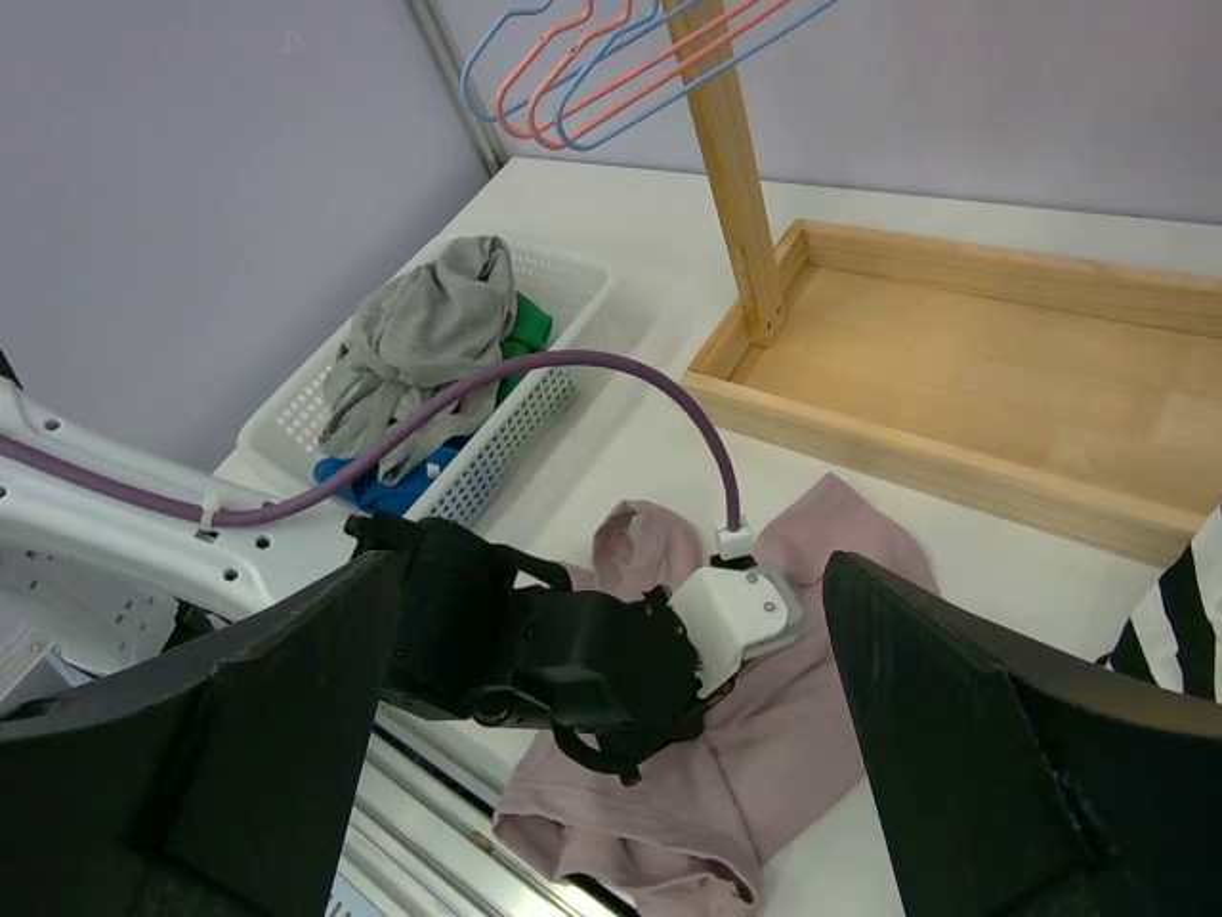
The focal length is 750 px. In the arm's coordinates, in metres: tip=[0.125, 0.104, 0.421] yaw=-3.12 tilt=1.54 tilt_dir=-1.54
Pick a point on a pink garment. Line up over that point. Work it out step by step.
Pink garment: at (684, 839)
Where the gripper would land: (811, 895)
Offset right in the picture: about -0.071 m
Offset up in the picture: about 0.032 m
Picture right, in the arm's axes = (cos(yaw), sin(yaw)) = (cos(-3.12), sin(-3.12)) = (-1.000, -0.022)
Picture up, in the arm's axes = (-sin(yaw), cos(yaw)) = (0.022, -1.000)
Move = offset right * picture right + offset up * picture up = -0.071 * (-1.000, -0.022) + 0.032 * (0.022, -1.000) = (0.072, -0.030) m
Goal = tip + move = (0.125, 0.104) + (0.072, -0.030) = (0.197, 0.074) m
Length of the move = sqrt(0.072^2 + (-0.030)^2) = 0.078 m
Lined up before moving (within 0.02 m)? 0.078 >= 0.02, so no
